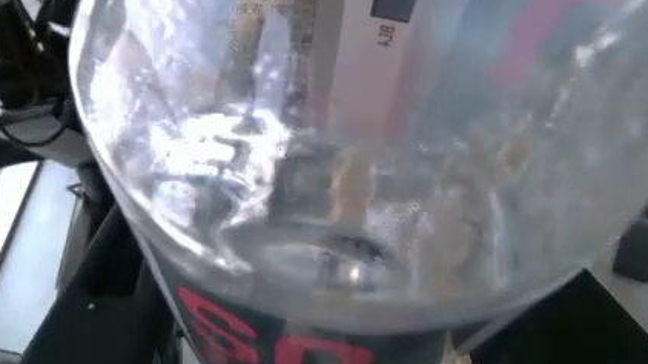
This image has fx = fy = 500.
<question>Could you tell me how far apart point (34, 145) and point (17, 212) really are?</question>
<answer>250.4 centimeters</answer>
<question>Could you tell me how far apart point (11, 306) and point (3, 74) really are?</question>
<answer>203.8 centimeters</answer>
<question>Who's farther from the camera here, point (17, 212) or point (3, 74)?</question>
<answer>point (17, 212)</answer>
<question>Depth check: which is nearer the camera, point (11, 306) or point (34, 145)?</question>
<answer>point (34, 145)</answer>
<question>Work out how far point (39, 126) is from the camera's viewpoint.</question>
<answer>60.3 centimeters</answer>
